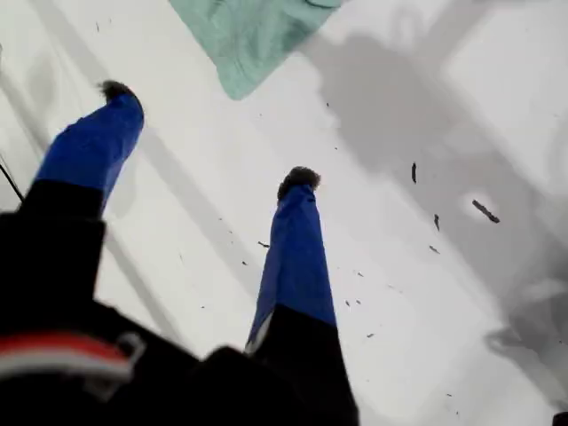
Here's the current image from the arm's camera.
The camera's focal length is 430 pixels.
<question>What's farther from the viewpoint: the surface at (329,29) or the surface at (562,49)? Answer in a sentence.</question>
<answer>Of the surface at (329,29) and the surface at (562,49), the more remote from the camera is the surface at (329,29).</answer>
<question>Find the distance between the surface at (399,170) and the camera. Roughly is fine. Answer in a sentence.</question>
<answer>The image puts the surface at (399,170) at a depth of 25cm.</answer>
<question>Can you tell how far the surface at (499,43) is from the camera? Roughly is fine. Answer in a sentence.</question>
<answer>From the viewpoint of this photo, the surface at (499,43) is 20cm away.</answer>
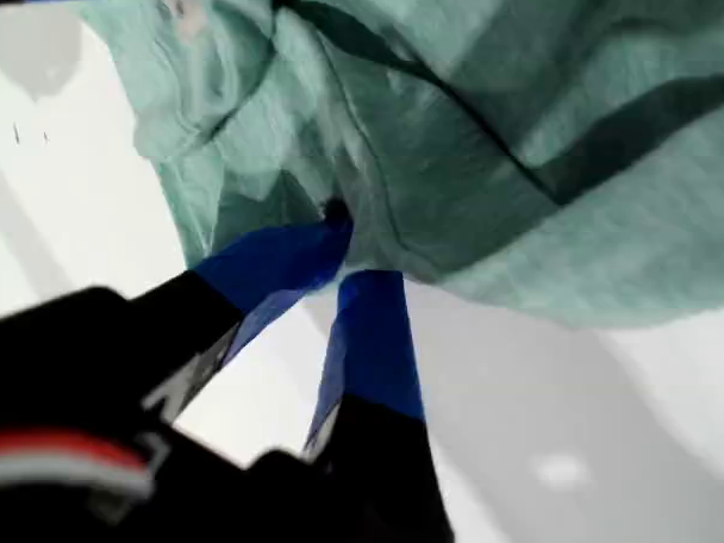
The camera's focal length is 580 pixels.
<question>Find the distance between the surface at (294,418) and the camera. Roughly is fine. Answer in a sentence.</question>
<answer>The image puts the surface at (294,418) at a depth of 21cm.</answer>
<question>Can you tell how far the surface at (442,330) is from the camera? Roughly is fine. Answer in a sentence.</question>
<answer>From the viewpoint of this photo, the surface at (442,330) is 16cm away.</answer>
